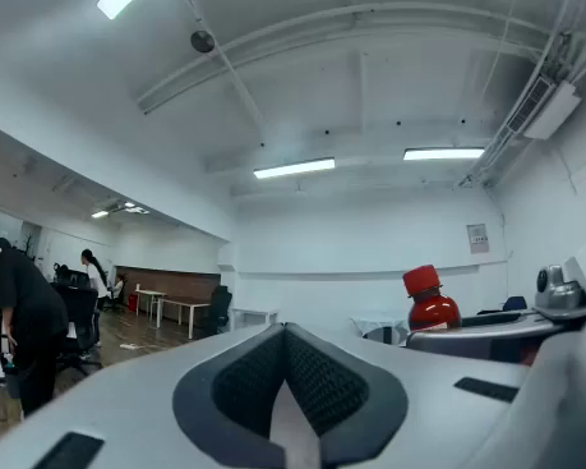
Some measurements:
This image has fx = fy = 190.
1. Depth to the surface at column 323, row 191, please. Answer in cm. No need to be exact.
432 centimetres
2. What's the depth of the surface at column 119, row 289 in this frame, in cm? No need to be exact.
455 centimetres
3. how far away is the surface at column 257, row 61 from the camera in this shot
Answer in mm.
1794 millimetres
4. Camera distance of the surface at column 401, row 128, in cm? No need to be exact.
283 centimetres
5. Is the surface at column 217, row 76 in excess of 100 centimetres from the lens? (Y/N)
Y
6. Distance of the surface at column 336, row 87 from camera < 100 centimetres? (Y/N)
N
